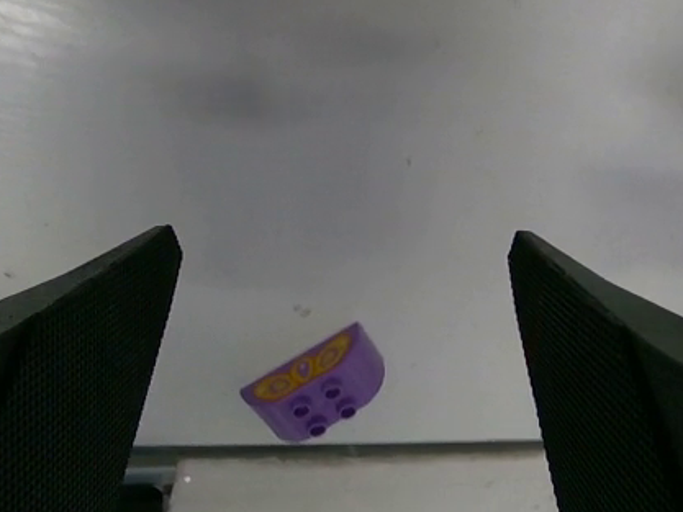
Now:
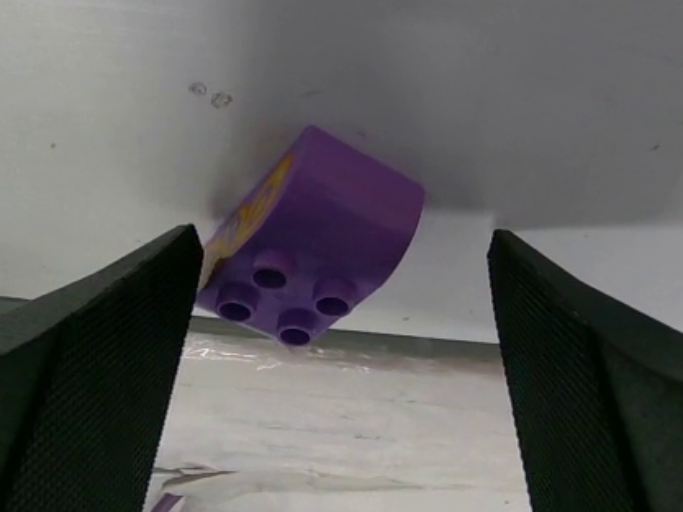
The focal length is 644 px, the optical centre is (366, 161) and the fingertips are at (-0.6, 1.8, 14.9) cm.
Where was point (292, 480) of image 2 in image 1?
out of view
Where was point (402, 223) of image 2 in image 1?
[382, 367]
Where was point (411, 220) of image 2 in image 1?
[385, 363]
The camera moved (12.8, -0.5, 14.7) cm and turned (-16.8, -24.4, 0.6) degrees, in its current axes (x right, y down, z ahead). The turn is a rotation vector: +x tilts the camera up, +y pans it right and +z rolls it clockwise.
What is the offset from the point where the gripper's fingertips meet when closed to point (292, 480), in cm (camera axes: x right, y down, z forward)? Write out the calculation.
Same point in image 1: out of view, so can't triangulate
Depth ≈ 27.0 cm
Right of the camera = (x − centre x) × depth ÷ focal length = (292 − 366) × 27.0 ÷ 644 = -3.1 cm
Down from the camera = (y − centre y) × depth ÷ focal length = (480 − 161) × 27.0 ÷ 644 = 13.4 cm
Offset = (right, down, depth) − fingertips = (-3.1, 13.4, 27.0) − (-0.6, 1.8, 14.9) = (-2.5, 11.6, 12.1) cm
Would the fingertips close on that exact spot? no
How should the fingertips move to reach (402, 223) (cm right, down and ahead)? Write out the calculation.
Same point in image 1: (382, 367)
Lens distortion: small
Corrected for the turn = (382, 367) rotated by (16.8, 24.4, -0.6) degrees = (672, 178)
Parallax in x = 672 − 402 = 270 px
Pixels from centre = 672 − 366 = 306 px
Depth = (focal length × move right − pixels from centre × move ahead) ÷ parallax = (644 × 12.8 − 306 × 14.7) ÷ 270 = (8243.2 − 4498.2) ÷ 270 = 3745 ÷ 270 = 13.9 cm
Right of the camera = (x − centre x) × depth ÷ focal length = (402 − 366) × 13.9 ÷ 644 = 0.8 cm
Down from the camera = (y − centre y) × depth ÷ focal length = (223 − 161) × 13.9 ÷ 644 = 1.3 cm
Offset = (right, down, depth) − fingertips = (0.8, 1.3, 13.9) − (-0.6, 1.8, 14.9) = (1.4, -0.5, -1.0) cm
Would the fingertips close on that exact spot? maybe
